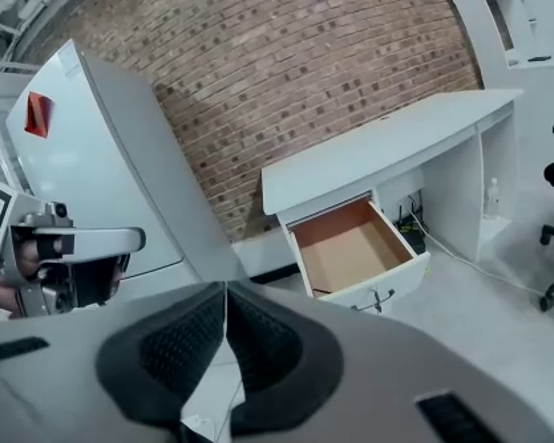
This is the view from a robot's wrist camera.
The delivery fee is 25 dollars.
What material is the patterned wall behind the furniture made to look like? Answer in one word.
Brick

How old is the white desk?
Can't tell from the photo

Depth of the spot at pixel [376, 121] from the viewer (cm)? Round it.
104 centimeters.

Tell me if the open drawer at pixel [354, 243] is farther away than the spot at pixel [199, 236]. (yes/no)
No.

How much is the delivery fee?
25 dollars

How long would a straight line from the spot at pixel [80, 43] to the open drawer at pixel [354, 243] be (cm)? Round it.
195 centimeters.

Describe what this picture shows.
A gripper with black fingers is in front of a white desk with an open drawer, next to a tall white cabinet-like unit and a brick-patterned wall.

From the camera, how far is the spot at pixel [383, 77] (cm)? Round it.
97 centimeters.

